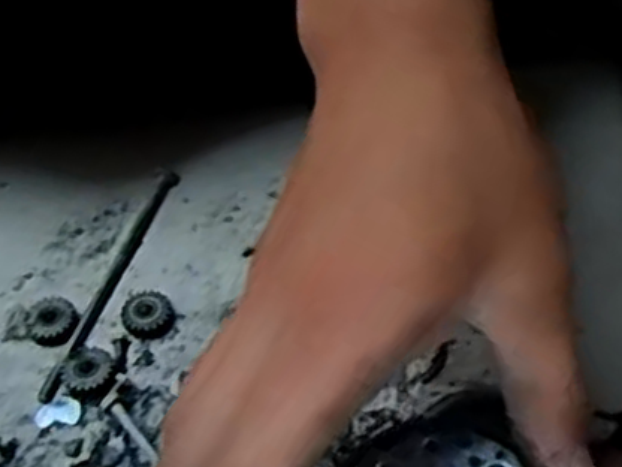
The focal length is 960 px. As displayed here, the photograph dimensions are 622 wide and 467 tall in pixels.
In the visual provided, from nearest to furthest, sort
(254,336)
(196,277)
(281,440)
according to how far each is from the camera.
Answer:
(281,440) → (254,336) → (196,277)

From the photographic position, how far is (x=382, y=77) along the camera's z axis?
0.787 ft

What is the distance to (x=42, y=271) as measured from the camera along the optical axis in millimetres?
435

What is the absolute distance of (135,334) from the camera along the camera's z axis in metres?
0.41

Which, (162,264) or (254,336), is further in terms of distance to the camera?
(162,264)

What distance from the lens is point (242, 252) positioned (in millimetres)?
437

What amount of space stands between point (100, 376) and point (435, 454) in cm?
18.2

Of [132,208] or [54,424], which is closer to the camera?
[54,424]

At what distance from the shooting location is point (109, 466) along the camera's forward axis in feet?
1.23

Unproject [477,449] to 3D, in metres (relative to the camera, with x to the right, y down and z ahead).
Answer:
(0.044, 0.057, 0.252)

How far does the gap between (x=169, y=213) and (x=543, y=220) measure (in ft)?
0.84

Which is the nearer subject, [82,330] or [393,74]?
[393,74]

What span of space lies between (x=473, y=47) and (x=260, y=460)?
0.12 m

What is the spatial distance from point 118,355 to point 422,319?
0.718 ft

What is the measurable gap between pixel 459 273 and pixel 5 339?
0.834ft

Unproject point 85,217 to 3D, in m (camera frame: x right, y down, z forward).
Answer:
(-0.104, -0.007, 0.452)

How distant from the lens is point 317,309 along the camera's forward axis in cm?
21.4

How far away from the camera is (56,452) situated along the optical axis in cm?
37.7

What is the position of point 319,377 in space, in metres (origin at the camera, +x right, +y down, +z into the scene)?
(0.002, 0.031, 0.206)

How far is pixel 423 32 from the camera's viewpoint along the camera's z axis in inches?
9.45

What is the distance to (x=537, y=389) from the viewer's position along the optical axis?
0.747ft

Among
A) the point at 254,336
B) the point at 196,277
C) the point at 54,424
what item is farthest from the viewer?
the point at 196,277

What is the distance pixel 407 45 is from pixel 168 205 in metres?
0.24
